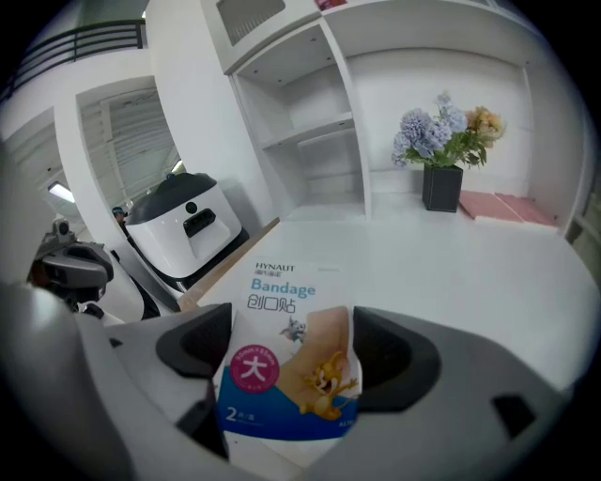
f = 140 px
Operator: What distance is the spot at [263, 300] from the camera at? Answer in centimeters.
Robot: 9.3 centimeters
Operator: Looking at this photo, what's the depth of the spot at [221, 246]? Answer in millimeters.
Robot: 681 millimeters
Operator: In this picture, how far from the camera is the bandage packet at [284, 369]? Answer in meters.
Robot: 0.063 meters
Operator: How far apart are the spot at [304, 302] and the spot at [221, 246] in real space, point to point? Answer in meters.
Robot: 0.706 meters
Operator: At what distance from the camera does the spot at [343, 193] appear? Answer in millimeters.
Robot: 528 millimeters
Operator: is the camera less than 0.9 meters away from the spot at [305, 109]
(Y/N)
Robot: Y
